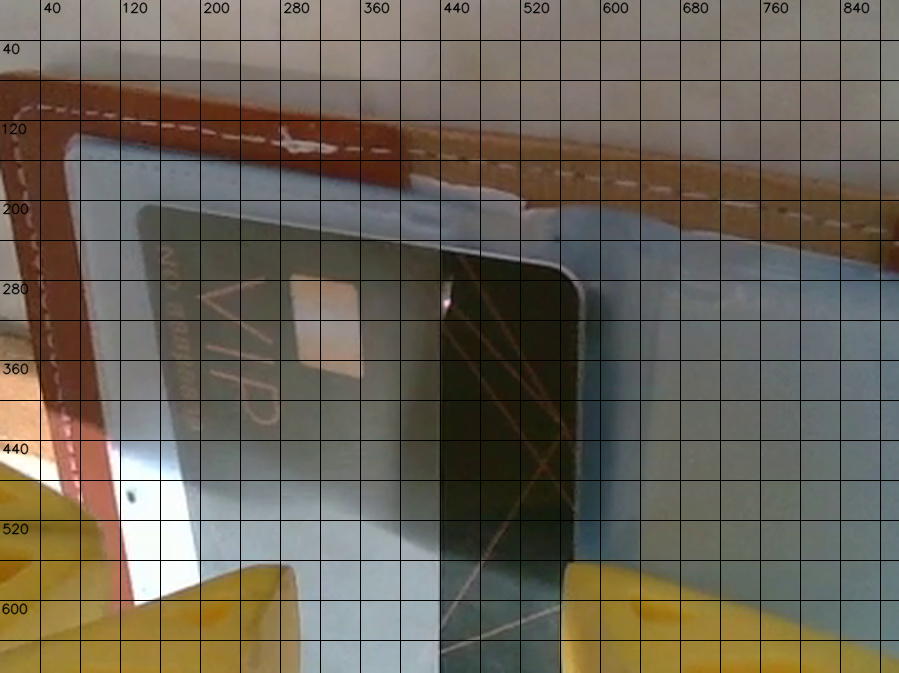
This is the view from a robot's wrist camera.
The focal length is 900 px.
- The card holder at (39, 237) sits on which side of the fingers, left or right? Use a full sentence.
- In the photo, the card holder at (39, 237) is found to the left of the gripper.
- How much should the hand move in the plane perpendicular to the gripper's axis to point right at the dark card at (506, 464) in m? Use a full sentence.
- For a straight-on approach to the dark card at (506, 464), shift the end effector 0.008 metres right and 0.014 metres up.
